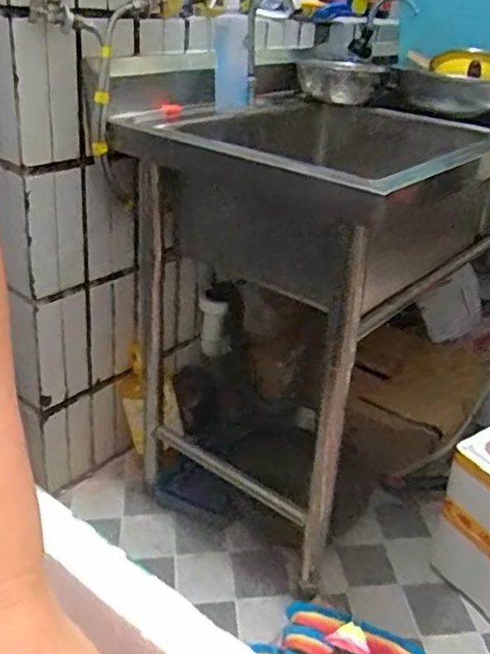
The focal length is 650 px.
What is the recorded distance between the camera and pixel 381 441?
144.6 cm

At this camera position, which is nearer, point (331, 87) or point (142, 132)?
point (142, 132)

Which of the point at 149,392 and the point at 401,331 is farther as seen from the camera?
the point at 401,331

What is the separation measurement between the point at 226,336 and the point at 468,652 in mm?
834

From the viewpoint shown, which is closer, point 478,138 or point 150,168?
point 150,168

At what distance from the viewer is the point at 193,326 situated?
1.646 metres

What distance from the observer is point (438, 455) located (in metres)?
1.373

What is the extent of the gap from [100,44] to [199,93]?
259mm

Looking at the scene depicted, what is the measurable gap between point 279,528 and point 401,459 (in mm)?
307

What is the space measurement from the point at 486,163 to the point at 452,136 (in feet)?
1.713

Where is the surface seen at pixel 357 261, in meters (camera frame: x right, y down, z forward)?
(0.169, -0.099, 0.961)

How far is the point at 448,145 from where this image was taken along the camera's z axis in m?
1.346

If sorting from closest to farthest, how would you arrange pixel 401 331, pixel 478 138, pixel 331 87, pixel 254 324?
1. pixel 478 138
2. pixel 331 87
3. pixel 254 324
4. pixel 401 331

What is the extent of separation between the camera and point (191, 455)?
4.494 ft

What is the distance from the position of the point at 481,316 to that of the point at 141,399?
1007 mm

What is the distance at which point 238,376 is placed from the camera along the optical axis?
160.1 cm

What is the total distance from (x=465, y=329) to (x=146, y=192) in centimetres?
107.3

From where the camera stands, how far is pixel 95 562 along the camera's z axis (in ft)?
1.097

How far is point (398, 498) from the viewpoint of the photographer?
1.509 meters

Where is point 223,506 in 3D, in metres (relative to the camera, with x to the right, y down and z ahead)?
(-0.045, 0.369, 1.364)

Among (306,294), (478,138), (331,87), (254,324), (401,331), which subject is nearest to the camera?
(306,294)

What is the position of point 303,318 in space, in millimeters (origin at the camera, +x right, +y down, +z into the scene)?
(149, -21, 1634)

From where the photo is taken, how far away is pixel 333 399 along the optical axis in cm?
104.1
